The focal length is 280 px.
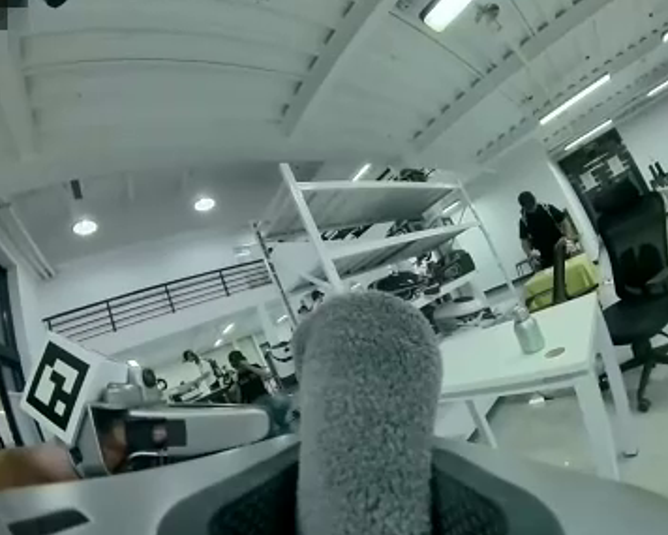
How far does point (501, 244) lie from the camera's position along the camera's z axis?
18.987 ft

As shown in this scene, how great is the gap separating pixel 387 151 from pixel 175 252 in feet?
18.368

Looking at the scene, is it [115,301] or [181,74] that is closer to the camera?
[181,74]

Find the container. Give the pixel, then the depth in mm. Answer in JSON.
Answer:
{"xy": [526, 335], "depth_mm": 696}

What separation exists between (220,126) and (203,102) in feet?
0.933

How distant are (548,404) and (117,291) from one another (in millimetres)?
7586

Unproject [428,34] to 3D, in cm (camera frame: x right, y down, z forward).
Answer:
(75.8, -200.5, 199.5)

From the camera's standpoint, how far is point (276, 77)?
1.993 meters

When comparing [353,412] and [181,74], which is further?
[181,74]

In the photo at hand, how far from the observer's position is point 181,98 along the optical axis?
179.5cm

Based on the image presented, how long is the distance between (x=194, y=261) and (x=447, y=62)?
258.41 inches

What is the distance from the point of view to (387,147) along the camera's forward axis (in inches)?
131.38

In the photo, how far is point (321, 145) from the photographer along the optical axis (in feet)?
9.121

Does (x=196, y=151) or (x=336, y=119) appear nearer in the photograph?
(x=196, y=151)

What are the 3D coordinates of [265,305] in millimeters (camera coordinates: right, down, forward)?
(-1876, 1008, 7621)

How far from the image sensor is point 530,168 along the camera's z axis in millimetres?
5112

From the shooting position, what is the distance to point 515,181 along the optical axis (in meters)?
5.368

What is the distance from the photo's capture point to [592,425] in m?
0.478
